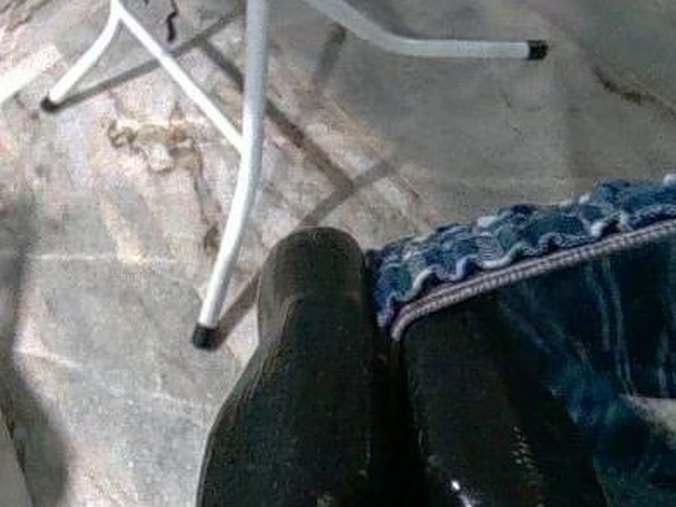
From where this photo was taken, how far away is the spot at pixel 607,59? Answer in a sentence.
The spot at pixel 607,59 is at a depth of 0.90 metres.

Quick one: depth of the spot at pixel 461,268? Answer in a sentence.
As far as I can tell, the spot at pixel 461,268 is 0.08 metres from the camera.

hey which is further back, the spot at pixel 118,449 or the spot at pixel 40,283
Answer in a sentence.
In terms of distance to the camera, between the spot at pixel 118,449 and the spot at pixel 40,283 the larger belongs to the spot at pixel 40,283.

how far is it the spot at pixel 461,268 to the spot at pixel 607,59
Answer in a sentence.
Going straight from the spot at pixel 461,268 to the spot at pixel 607,59 covers 0.93 metres.

